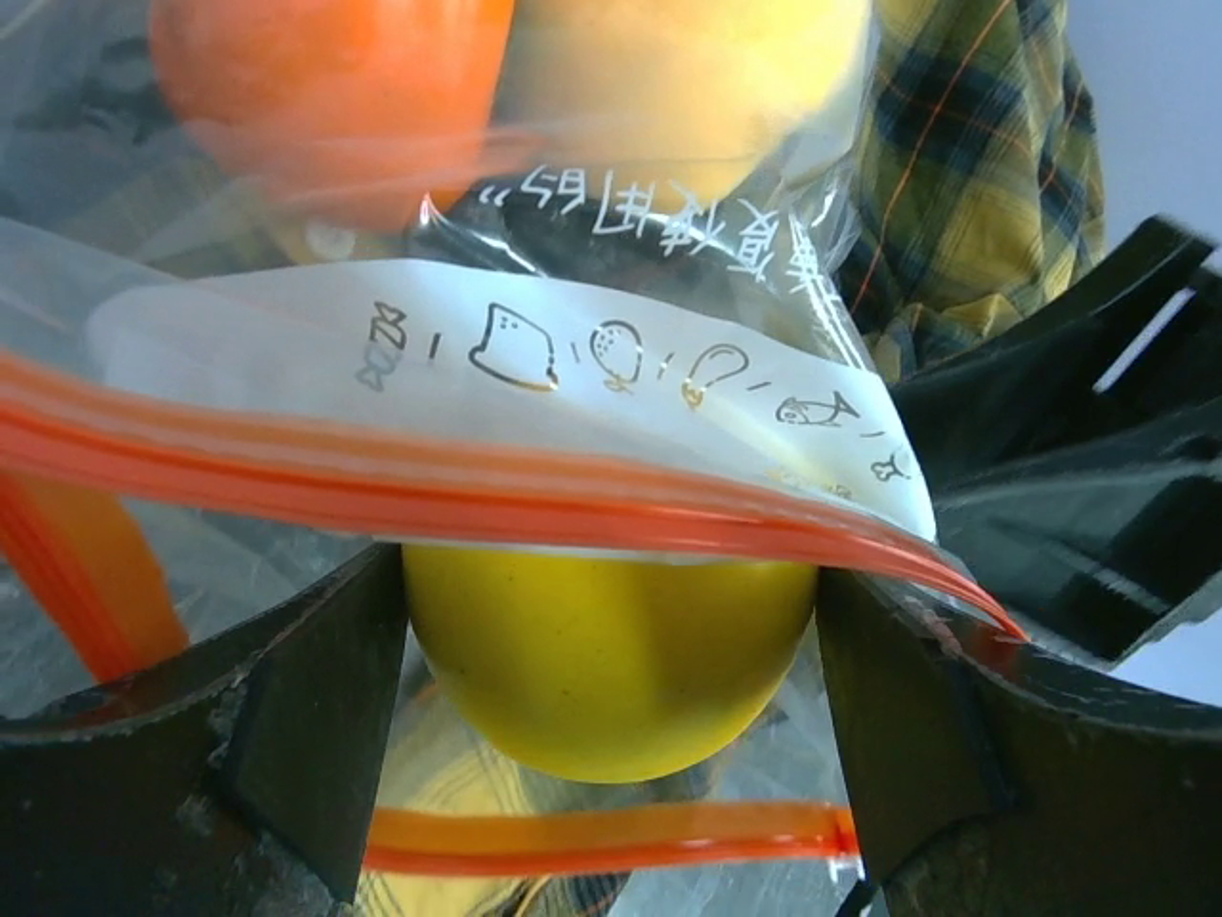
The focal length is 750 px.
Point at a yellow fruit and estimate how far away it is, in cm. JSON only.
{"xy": [604, 669], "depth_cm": 11.8}
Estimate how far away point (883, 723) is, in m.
0.110
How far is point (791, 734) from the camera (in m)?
0.342
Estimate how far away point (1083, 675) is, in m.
0.082
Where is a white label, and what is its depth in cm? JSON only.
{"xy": [426, 348], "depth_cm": 11.0}
